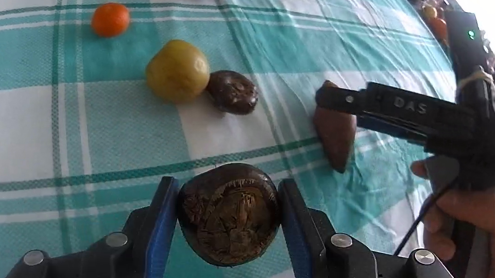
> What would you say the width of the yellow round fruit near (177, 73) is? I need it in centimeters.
4.3
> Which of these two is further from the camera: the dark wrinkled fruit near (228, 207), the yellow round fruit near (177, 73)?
yellow round fruit
